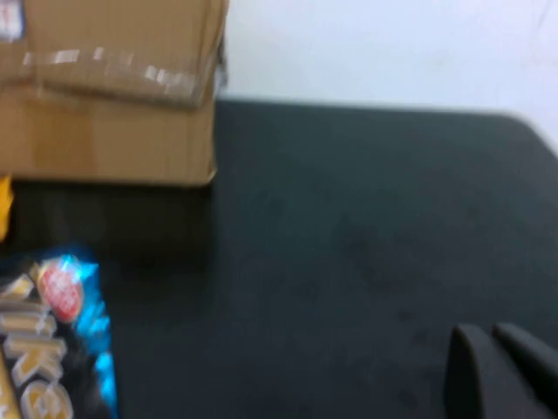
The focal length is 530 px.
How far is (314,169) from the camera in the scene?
21.89 inches

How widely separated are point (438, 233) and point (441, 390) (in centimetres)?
17.4

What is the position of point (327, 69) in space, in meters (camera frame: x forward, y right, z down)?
(0.641, 0.060, -0.183)

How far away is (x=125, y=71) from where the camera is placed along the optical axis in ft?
1.286

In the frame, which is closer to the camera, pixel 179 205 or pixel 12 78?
pixel 12 78

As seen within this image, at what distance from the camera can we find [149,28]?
1.214 ft

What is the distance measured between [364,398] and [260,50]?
1.347 ft

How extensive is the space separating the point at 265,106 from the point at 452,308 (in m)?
0.327

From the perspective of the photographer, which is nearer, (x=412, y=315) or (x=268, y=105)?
(x=412, y=315)

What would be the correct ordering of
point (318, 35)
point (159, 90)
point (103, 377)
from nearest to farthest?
point (103, 377)
point (159, 90)
point (318, 35)

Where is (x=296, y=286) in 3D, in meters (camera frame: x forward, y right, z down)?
(0.431, 0.015, 0.054)

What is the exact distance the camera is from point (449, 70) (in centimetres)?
66.8

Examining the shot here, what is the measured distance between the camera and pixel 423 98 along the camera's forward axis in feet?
2.261

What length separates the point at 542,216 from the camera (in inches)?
22.20

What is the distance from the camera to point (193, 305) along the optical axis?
0.399m

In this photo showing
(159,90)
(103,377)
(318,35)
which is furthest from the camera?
(318,35)

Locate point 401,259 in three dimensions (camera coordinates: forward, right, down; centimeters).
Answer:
(47.6, 11.1, 3.5)

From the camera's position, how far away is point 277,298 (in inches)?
16.47

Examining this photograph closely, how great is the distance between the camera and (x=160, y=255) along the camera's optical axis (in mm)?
432

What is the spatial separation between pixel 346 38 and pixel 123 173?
0.309 meters

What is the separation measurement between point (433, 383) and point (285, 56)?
1.323ft

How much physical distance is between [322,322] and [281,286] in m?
0.045

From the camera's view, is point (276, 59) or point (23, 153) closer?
point (23, 153)
